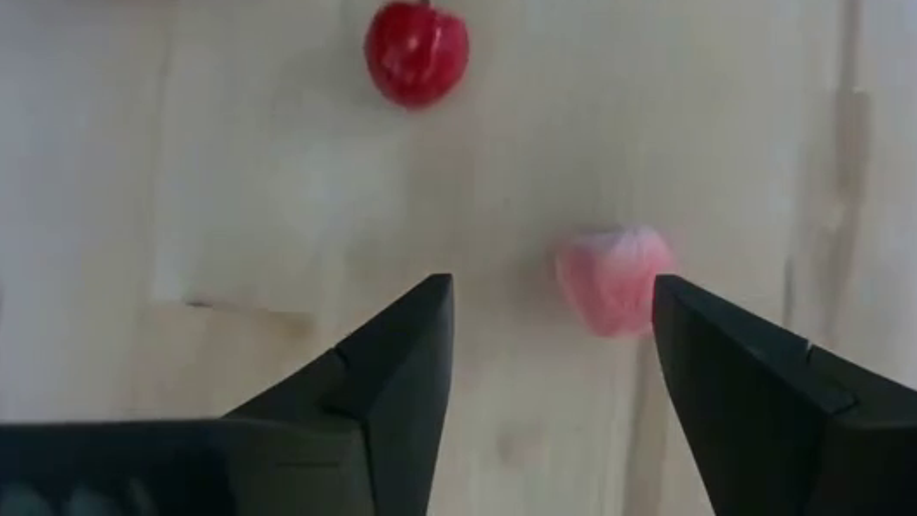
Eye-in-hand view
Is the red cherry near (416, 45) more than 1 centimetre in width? Yes.
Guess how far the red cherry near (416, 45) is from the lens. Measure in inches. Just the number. 5.2
